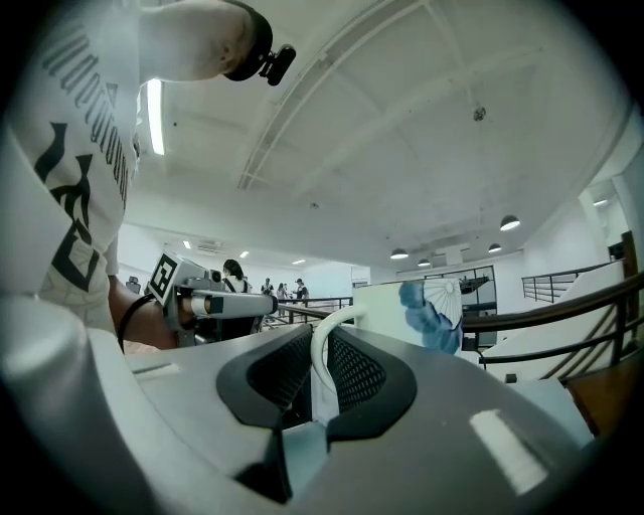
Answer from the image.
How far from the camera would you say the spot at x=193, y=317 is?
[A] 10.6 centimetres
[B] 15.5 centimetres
B
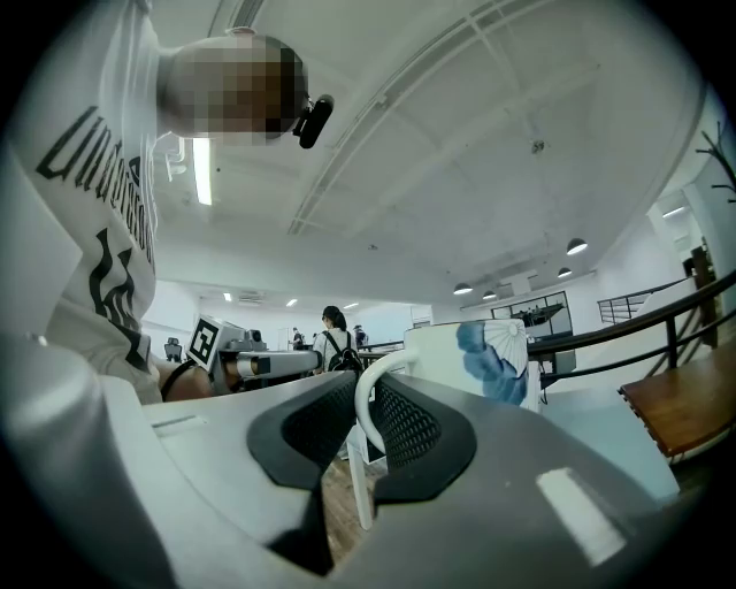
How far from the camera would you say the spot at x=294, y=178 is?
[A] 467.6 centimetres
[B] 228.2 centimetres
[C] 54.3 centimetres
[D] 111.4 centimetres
B
